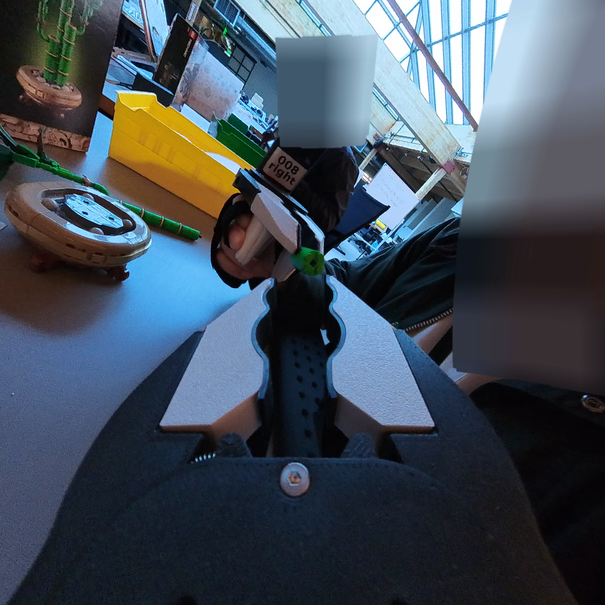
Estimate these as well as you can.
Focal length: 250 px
Taking depth into account, what's the distance between the yellow bin at (170, 153) and pixel (206, 27), in inches? Leave out the unit.
278
what is distance of the yellow bin at (170, 153) to the camera
Measure in inches. Leave out the unit.
18
Find the distance between pixel (599, 575) and the camera. Measure in inches. Leave out the unit.
6
How far is pixel (68, 212) from where the picture was taken, in inches? Leave out the unit.
9
